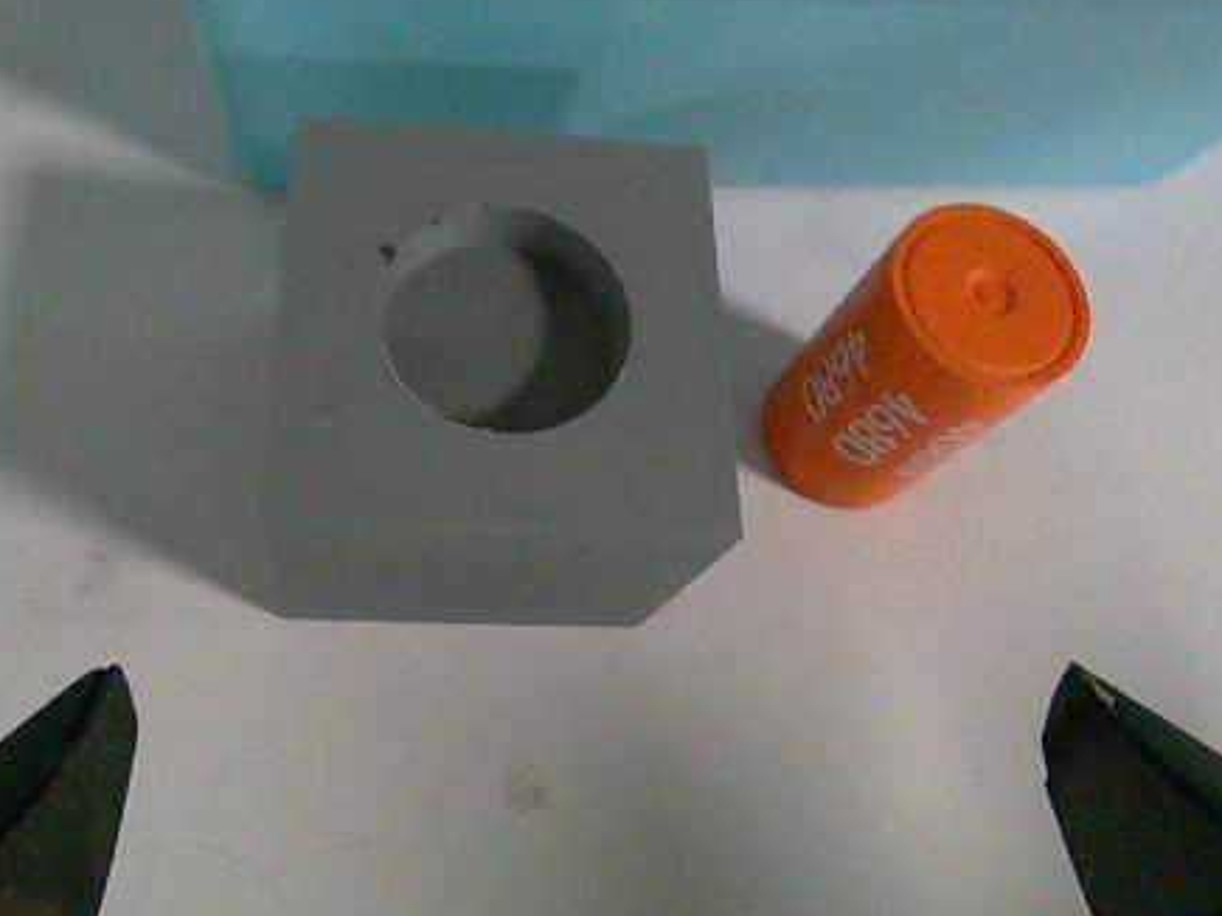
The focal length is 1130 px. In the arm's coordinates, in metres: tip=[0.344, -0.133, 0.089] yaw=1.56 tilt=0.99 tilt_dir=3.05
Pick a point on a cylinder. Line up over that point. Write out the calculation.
Cylinder: pixel (922, 358)
Where the gripper would land: (394, 871)
Offset right in the picture ≈ 0.098 m
Offset up in the picture ≈ 0.095 m
Picture right, in the arm's axes = (cos(yaw), sin(yaw)) = (cos(1.56), sin(1.56)) = (0.011, 1.000)
Picture up, in the arm's axes = (-sin(yaw), cos(yaw)) = (-1.000, 0.011)
Move = offset right × picture right + offset up × picture up = 0.098 × (0.011, 1.000) + 0.095 × (-1.000, 0.011) = (-0.094, 0.099) m
New position = tip + move = (0.344, -0.133) + (-0.094, 0.099) = (0.250, -0.034) m
Distance to move = √((-0.094)² + 0.099²) = 0.137 m
Lined up already (within 0.02 m)? 0.137 ≥ 0.02, so no
